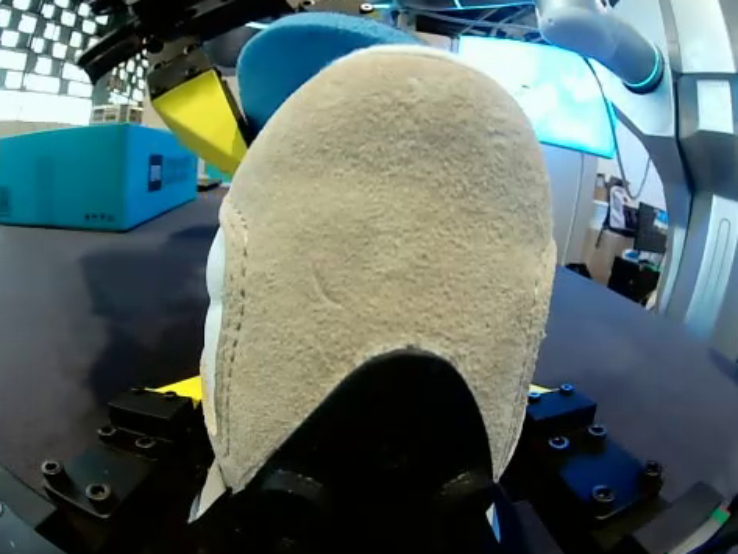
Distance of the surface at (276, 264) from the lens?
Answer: Roughly 60mm.
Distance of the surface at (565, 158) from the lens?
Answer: Roughly 2190mm.
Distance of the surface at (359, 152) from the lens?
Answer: Roughly 58mm.
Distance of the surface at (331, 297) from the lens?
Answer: Roughly 60mm.
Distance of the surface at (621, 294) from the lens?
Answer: Roughly 1888mm.
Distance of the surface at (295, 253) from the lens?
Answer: Roughly 60mm.
